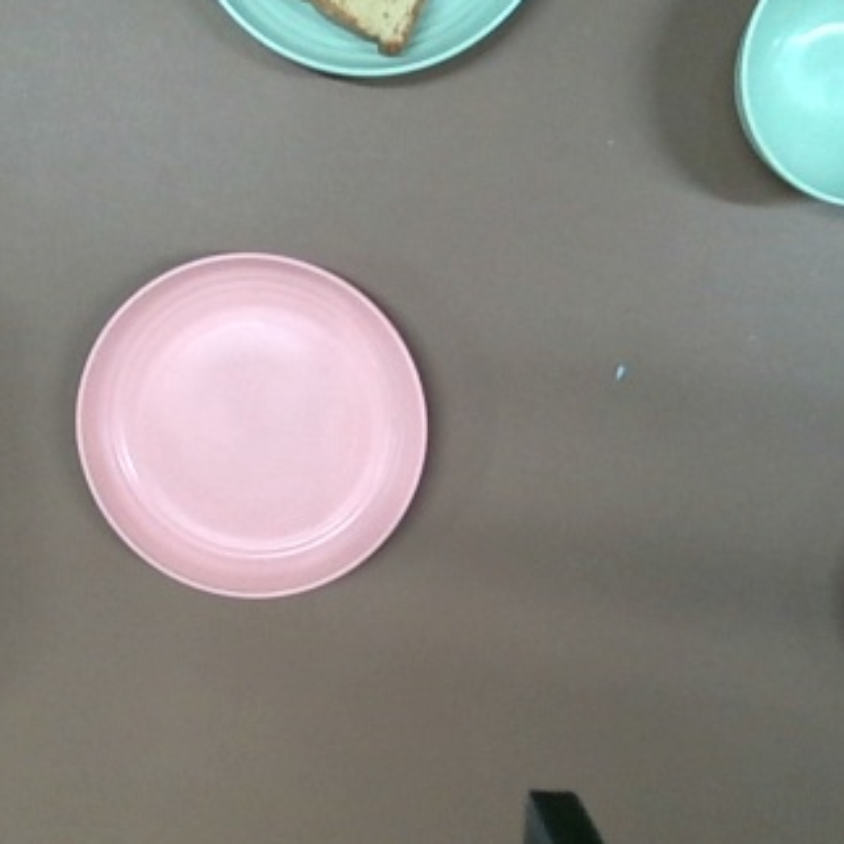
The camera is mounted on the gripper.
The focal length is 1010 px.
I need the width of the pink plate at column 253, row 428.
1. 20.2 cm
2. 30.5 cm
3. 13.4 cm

1.

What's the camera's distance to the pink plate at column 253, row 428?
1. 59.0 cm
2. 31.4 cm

1.

